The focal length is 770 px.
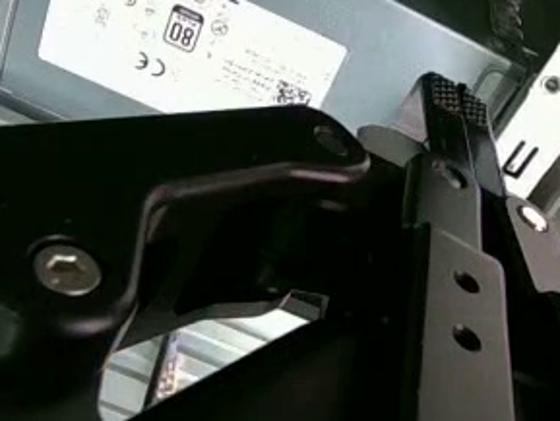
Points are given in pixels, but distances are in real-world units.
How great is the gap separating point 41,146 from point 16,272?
0.021 metres

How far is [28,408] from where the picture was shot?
73 mm

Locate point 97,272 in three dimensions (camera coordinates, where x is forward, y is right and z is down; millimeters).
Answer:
(76, -17, 6)

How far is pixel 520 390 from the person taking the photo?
0.089 meters

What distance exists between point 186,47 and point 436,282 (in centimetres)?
14.4

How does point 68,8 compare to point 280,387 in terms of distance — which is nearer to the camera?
point 280,387

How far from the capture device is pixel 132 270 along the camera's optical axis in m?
0.079

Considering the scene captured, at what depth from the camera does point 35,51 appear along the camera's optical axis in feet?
0.737

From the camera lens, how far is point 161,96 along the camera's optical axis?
225 mm

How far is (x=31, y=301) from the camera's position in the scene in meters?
0.071

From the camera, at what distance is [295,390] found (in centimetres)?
8.0

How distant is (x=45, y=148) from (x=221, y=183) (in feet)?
0.067

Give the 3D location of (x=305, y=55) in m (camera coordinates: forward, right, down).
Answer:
(0.209, 0.007, -0.042)

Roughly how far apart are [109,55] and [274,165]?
0.435 ft

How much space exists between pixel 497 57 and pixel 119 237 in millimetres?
144

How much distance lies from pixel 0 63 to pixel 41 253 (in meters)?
0.169

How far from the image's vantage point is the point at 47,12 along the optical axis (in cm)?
21.7

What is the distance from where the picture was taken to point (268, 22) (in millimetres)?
206

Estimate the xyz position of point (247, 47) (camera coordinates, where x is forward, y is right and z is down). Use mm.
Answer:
(211, -9, -44)
